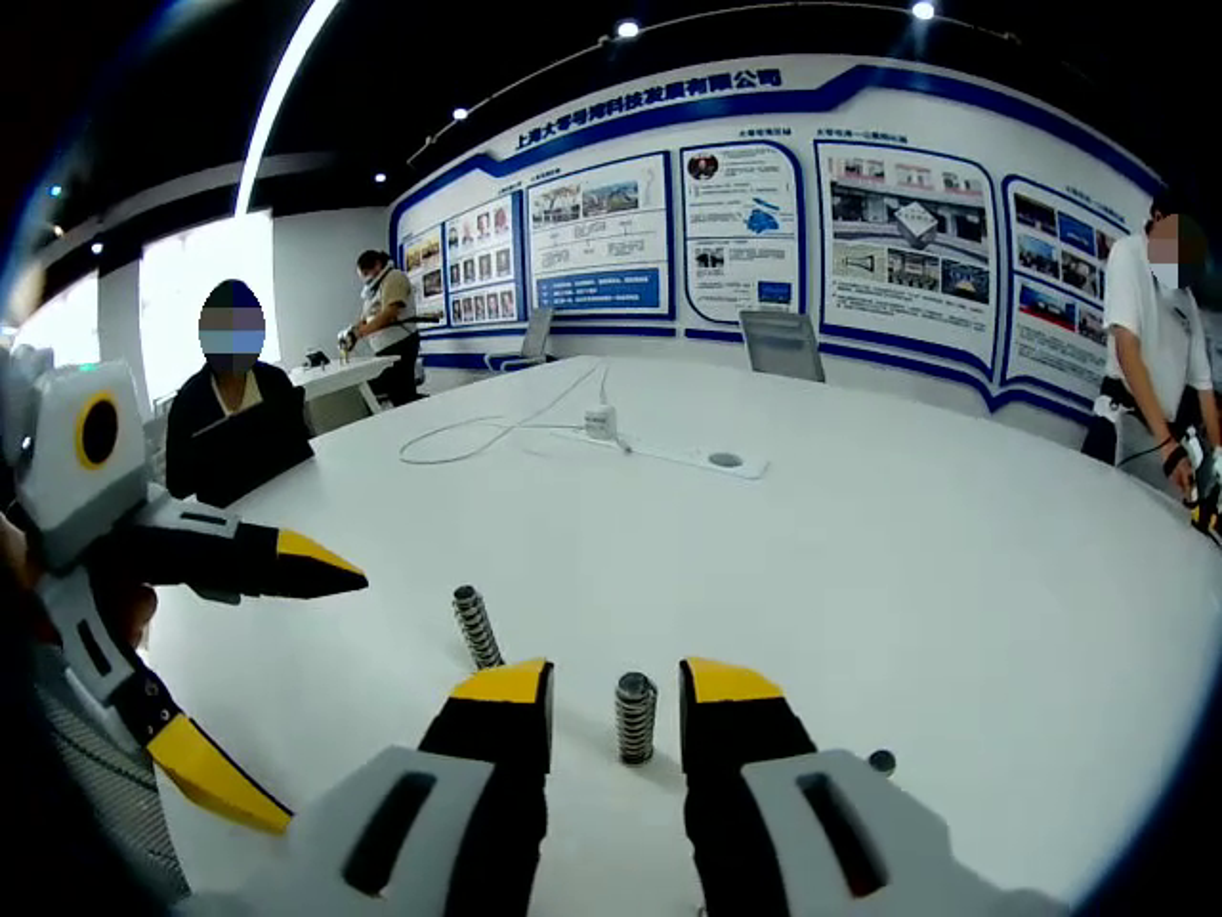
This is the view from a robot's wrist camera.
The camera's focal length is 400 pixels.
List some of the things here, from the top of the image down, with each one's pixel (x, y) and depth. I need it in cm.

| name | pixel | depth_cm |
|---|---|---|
| gray office chair | [778, 342] | 134.4 |
| gray office chair | [533, 342] | 261.5 |
| white power adapter | [600, 421] | 49.9 |
| white power strip | [726, 461] | 44.3 |
| metal spring | [468, 606] | 17.0 |
| metal spring | [634, 694] | 12.3 |

